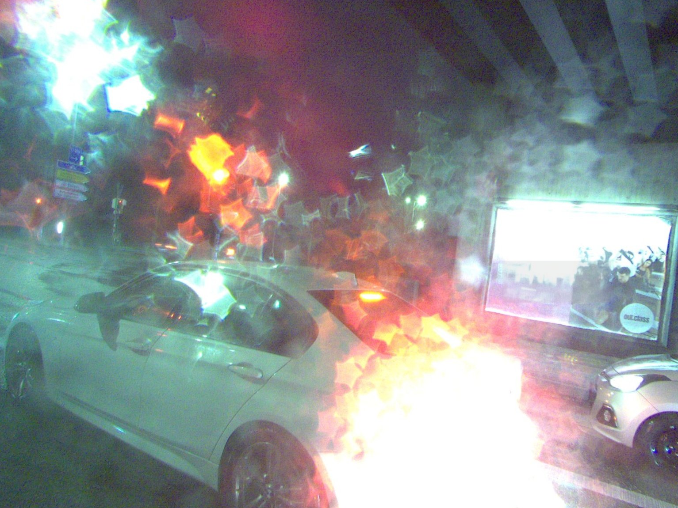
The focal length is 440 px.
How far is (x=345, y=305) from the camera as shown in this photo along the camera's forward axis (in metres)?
2.80

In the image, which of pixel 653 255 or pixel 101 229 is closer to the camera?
pixel 653 255

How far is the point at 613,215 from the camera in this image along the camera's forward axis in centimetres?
929

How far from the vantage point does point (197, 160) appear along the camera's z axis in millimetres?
62164

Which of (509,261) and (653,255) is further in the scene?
(509,261)

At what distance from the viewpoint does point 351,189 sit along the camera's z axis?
28810 mm

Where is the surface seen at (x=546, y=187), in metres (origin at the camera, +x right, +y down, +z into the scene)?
(4.95, -1.52, 10.17)

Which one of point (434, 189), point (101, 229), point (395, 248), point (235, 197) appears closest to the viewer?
point (235, 197)

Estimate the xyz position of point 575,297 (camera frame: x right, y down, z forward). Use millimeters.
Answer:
(5358, 940, 9568)

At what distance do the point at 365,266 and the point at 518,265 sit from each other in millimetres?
7916

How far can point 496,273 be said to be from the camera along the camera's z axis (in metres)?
10.5

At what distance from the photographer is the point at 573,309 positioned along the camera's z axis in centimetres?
957

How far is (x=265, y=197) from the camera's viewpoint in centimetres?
6939

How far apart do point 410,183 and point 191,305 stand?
1303 inches

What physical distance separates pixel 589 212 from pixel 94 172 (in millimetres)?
26100

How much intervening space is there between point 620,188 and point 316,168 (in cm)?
2141

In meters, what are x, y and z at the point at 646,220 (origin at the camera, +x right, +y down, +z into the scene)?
(6.54, -0.69, 8.95)

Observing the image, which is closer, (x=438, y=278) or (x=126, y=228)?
(x=438, y=278)

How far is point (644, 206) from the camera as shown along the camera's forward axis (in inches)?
336

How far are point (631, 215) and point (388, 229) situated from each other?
28043 mm

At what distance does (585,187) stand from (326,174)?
841 inches

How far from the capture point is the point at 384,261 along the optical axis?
1611cm

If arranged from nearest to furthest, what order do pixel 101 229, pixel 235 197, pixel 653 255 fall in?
pixel 653 255, pixel 235 197, pixel 101 229
